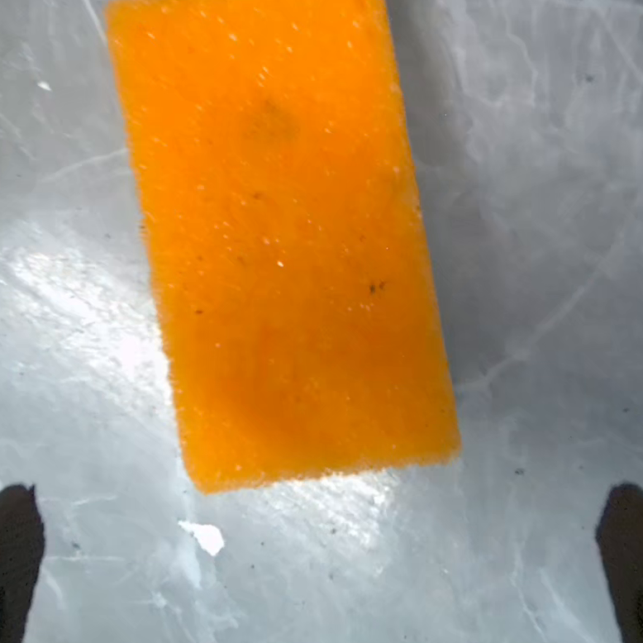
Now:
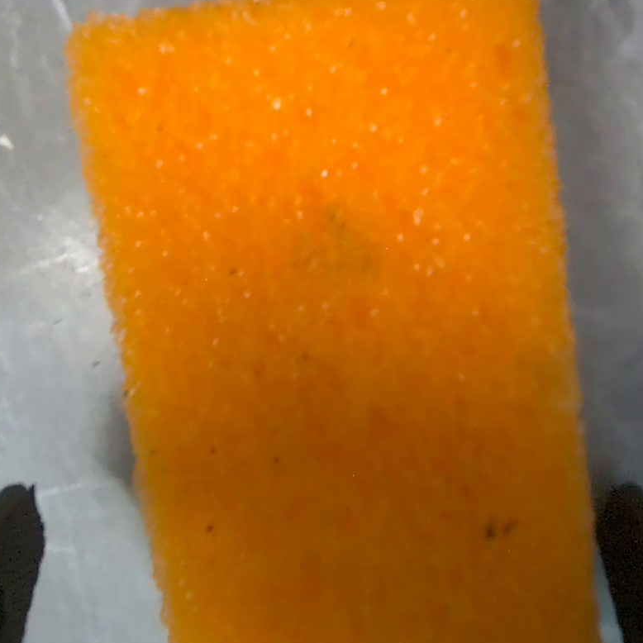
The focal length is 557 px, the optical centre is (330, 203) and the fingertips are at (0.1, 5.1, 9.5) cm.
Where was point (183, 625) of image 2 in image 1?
[182, 380]
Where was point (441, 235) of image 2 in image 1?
[331, 107]
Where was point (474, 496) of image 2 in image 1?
[361, 268]
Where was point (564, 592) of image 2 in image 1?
[417, 322]
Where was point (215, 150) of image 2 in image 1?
[196, 68]
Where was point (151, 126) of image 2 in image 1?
[157, 57]
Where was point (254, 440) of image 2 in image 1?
[226, 248]
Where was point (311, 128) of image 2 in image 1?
[253, 51]
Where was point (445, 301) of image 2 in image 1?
[335, 147]
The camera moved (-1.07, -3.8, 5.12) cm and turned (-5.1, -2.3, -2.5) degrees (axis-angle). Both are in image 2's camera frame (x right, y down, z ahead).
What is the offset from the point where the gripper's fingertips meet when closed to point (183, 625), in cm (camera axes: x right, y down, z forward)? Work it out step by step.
Match in image 1: (182, 380)
Lens distortion: small
With the camera's turn undone = (182, 380) rotated by (5.1, 2.3, 2.5) degrees = (203, 319)
Parallax in y = 319 − 625 = -306 px
Pixels from centre = 319 − 203 = 116 px
Depth = (focal length × move down − pixels from centre × move ahead) ÷ parallax = (557 × (-3.8) − 116 × 5.12) ÷ (-306) = (-2116.6 − 593.92) ÷ (-306) = -2710.52 ÷ (-306) = 8.9 cm
Right of the camera ≈ -2.3 cm
Down from the camera ≈ 6.3 cm
Offset = (right, down, depth) − fingertips = (-2.3, 6.3, 8.9) − (0.1, 5.1, 9.5) = (-2.4, 1.2, -0.6) cm
Is that point where the fingertips would close? maybe
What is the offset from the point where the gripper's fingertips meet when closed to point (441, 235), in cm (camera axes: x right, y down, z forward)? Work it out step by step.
Match in image 1: (331, 107)
Lens distortion: small
With the camera's turn undone = (331, 107) rotated by (5.1, 2.3, 2.5) degrees = (359, 56)
Parallax in y = 56 − 235 = -179 px
Pixels from centre = 56 − 203 = -147 px
Depth = (focal length × move down − pixels from centre × move ahead) ÷ parallax = (557 × (-3.8) − (-147) × 5.12) ÷ (-179) = (-2116.6 − (-752.64)) ÷ (-179) = -1363.96 ÷ (-179) = 7.6 cm
Right of the camera = (x − centre x) × depth ÷ focal length = (441 − 330) × 7.6 ÷ 557 = 1.5 cm
Down from the camera = (y − centre y) × depth ÷ focal length = (235 − 203) × 7.6 ÷ 557 = 0.4 cm
Offset = (right, down, depth) − fingertips = (1.5, 0.4, 7.6) − (0.1, 5.1, 9.5) = (1.4, -4.7, -1.9) cm
Is that point where the fingertips would close? no
